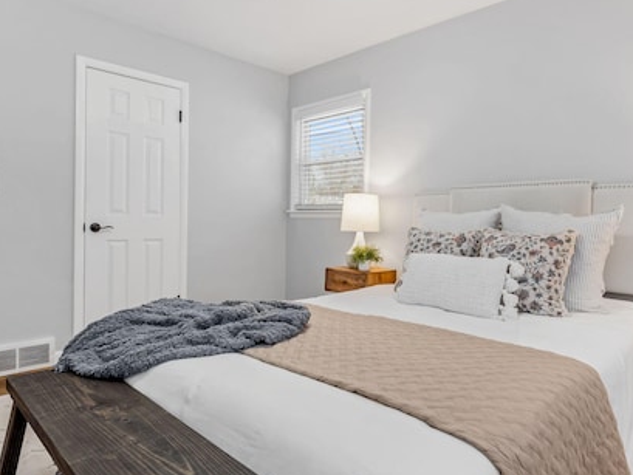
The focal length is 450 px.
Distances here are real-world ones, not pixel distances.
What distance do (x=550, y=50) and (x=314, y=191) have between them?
2.41 metres

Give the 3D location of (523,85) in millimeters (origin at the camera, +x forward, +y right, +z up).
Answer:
(2693, 1326, 969)

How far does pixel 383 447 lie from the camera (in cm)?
78

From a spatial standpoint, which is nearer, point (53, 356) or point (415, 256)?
point (415, 256)

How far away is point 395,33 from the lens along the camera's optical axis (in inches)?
135

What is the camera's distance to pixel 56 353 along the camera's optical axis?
11.1 ft

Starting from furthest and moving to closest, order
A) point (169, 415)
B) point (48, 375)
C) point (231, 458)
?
1. point (48, 375)
2. point (169, 415)
3. point (231, 458)

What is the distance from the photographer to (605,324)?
1.65 meters

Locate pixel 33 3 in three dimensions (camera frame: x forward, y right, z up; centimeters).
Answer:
(322, -183, 154)

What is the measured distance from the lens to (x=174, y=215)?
153 inches

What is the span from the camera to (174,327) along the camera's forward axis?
1.67 meters

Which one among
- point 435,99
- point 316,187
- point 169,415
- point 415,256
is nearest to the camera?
point 169,415

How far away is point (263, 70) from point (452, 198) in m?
2.41

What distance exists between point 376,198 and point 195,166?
5.22 ft

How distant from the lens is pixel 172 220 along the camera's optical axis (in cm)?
389

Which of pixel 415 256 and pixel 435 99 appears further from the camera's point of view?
pixel 435 99

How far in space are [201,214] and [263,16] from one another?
5.57 ft

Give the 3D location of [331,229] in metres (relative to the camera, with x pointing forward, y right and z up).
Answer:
(4.13, 0.16, 0.07)

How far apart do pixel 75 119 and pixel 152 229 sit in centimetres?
94

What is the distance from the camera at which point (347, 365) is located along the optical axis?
1.22m

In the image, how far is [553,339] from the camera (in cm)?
146

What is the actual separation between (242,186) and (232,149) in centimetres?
35

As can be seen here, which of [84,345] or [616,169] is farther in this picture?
[616,169]
